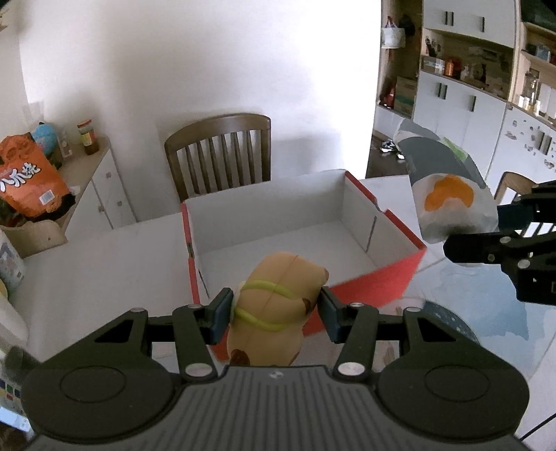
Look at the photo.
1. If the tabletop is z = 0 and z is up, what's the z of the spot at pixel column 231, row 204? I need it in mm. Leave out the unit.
85
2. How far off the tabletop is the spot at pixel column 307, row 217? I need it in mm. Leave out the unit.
24
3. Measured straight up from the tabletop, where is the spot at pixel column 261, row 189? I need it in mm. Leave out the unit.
100
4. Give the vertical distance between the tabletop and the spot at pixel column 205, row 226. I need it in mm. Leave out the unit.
57
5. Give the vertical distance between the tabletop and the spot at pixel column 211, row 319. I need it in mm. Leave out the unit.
226
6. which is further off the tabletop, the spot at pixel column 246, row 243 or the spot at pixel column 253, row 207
spot at pixel column 253, row 207
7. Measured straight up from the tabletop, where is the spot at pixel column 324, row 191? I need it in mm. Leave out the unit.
72
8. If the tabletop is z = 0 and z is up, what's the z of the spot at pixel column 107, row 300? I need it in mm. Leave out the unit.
0
